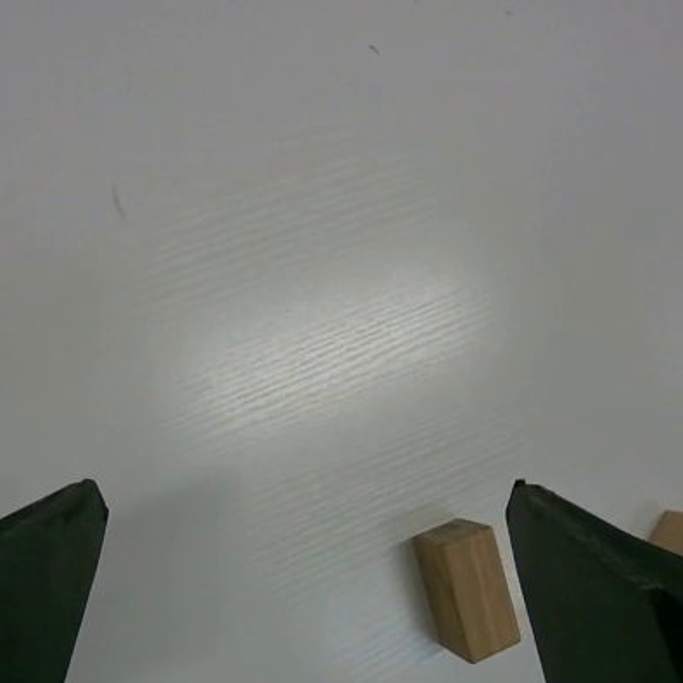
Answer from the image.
Is a gripper opening of 2 centimetres wide enough to fit around the upright block at (467, 590)? Answer in JSON. -> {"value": false}
which way would the upright block at (467, 590) have to go, left or right, to be in the middle of the frame horizontally? Answer in JSON. -> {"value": "left"}
